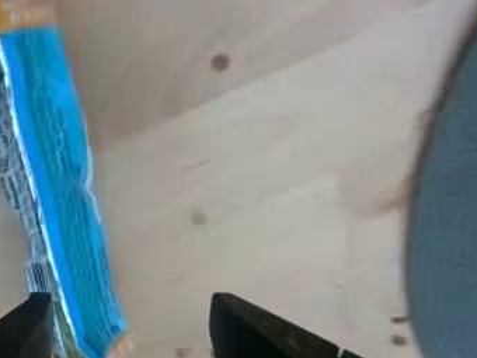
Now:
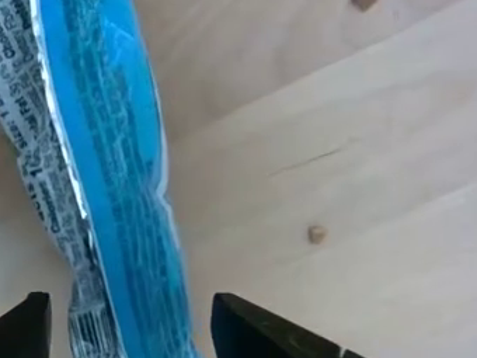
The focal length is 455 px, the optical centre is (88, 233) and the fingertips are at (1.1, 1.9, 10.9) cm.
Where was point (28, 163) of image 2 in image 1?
[1, 164]
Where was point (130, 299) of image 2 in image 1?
[66, 255]
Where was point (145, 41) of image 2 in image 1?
[76, 90]
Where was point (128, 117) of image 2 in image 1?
[64, 137]
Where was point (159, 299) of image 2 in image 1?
[86, 255]
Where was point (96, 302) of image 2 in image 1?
[42, 256]
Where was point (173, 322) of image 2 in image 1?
[96, 272]
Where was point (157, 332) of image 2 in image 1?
[84, 278]
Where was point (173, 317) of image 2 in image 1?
[96, 269]
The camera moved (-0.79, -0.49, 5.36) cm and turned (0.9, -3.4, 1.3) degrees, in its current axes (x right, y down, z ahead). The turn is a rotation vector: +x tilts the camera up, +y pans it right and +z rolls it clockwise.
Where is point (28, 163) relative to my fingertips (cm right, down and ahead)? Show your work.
Same point in image 1: (1, 164)
Lens distortion: small, but the point shifts too little to triangulate reliably
Estimated depth ≈ 9.4 cm
Right of the camera = (x − centre x) × depth / focal length = (28 − 88) × 9.4 / 455 = -1.2 cm
Down from the camera = (y − centre y) × depth / focal length = (163 − 233) × 9.4 / 455 = -1.4 cm
From the fingertips = (right, down, depth) − fingertips = (-1.2, -1.4, 9.4) − (1.1, 1.9, 10.9) = (-2.3, -3.3, -1.5) cm
Between the fingers? no
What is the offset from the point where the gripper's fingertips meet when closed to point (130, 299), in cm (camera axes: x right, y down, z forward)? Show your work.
Same point in image 1: (66, 255)
Lens distortion: small
Without the rotation = (66, 255) rotated by (-0.9, 3.4, -1.3) degrees = (94, 262)
Parallax in y = 262 − 299 = -37 px
Pixels from centre = 262 − 233 = 29 px
Depth = (focal length × move down − pixels from centre × move ahead) / parallax = (455 × (-0.49) − 29 × 5.36) / (-37) = (-222.95 − 155.44) / (-37) = -378.39 / (-37) = 10.2 cm
Right of the camera = (x − centre x) × depth / focal length = (130 − 88) × 10.2 / 455 = 0.9 cm
Down from the camera = (y − centre y) × depth / focal length = (299 − 233) × 10.2 / 455 = 1.5 cm
From the fingertips = (right, down, depth) − fingertips = (0.9, 1.5, 10.2) − (1.1, 1.9, 10.9) = (-0.2, -0.4, -0.7) cm
Between the fingers? yes
